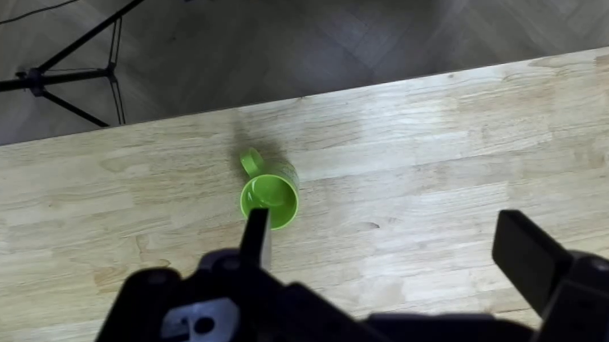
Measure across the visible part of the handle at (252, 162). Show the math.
Real size ≈ 4.0 cm
Opposite edges: (246, 150), (259, 174)
Size in pixels = sqrt((259 - 246)^2 + (174 - 150)^2) = 27 px
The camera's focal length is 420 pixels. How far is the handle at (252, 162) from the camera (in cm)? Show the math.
Depth = focal length * real size / size in pixels = 420 * 4.0 / 27 = 62.2 cm
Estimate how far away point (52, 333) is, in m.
0.784
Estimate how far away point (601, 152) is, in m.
0.675
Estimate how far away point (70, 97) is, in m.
1.346
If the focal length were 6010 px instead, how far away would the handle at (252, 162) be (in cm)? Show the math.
Depth = focal length * real size / size in pixels = 6010 * 4.0 / 27 = 890.4 cm
